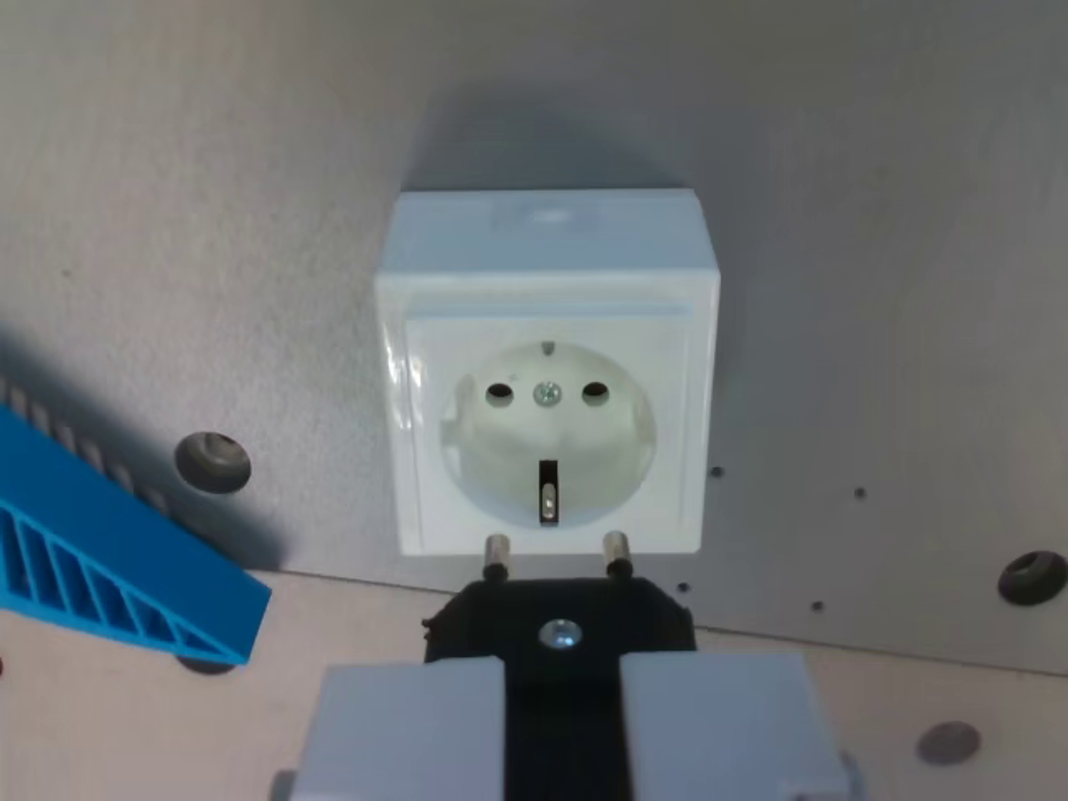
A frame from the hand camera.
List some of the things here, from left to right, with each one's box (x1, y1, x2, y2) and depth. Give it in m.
1. blue plastic part: [0, 407, 270, 664], 0.214 m
2. white power socket: [375, 190, 719, 554], 0.179 m

